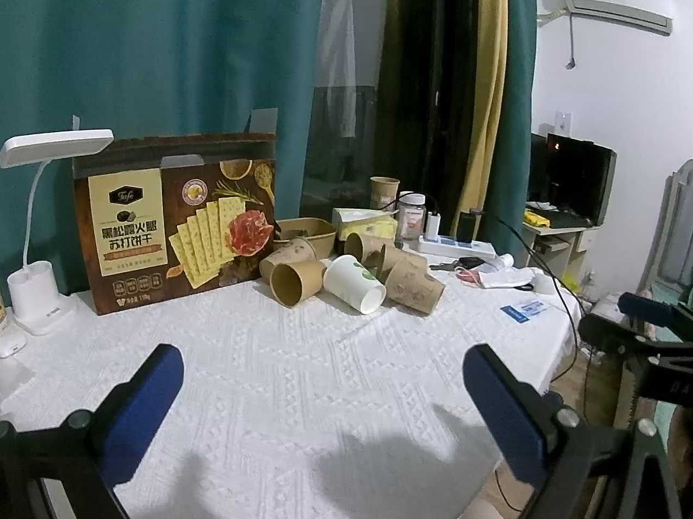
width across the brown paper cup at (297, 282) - 3.3in.
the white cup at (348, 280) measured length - 3.9in.
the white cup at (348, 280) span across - 2.4in.
